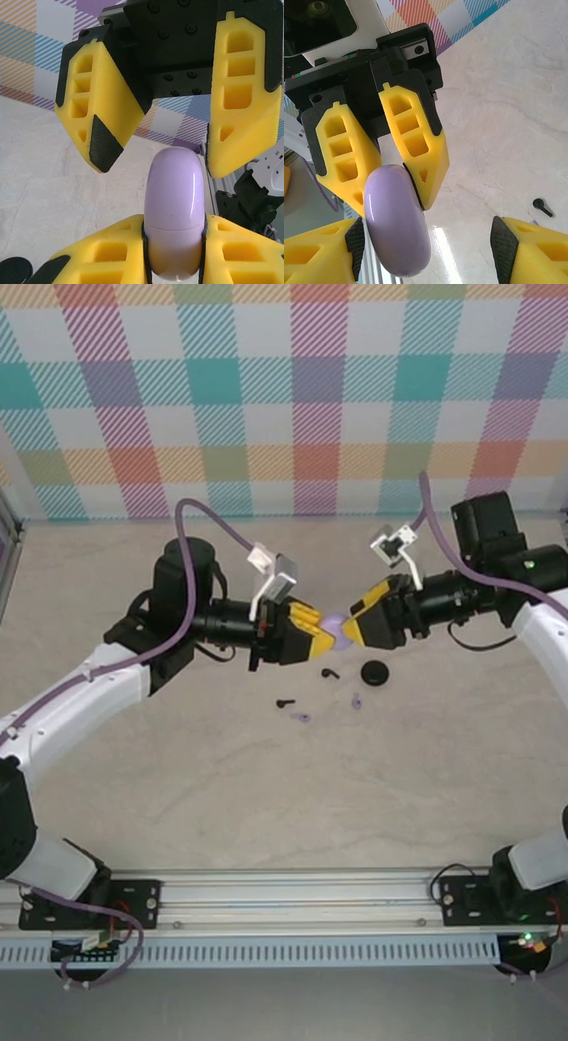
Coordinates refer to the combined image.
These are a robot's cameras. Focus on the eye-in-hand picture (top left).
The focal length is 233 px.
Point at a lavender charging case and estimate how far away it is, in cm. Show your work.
Location: (173, 200)
Edge pixels: (144, 213), (204, 213)
Size in the image = 204 - 144 = 60 px
Actual size ~ 1.9 cm
Depth = focal length * actual size / size in the image = 233 * 1.9 / 60 = 7.4 cm
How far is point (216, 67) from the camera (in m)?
0.091
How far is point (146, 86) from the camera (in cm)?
16.1
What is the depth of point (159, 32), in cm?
13.0
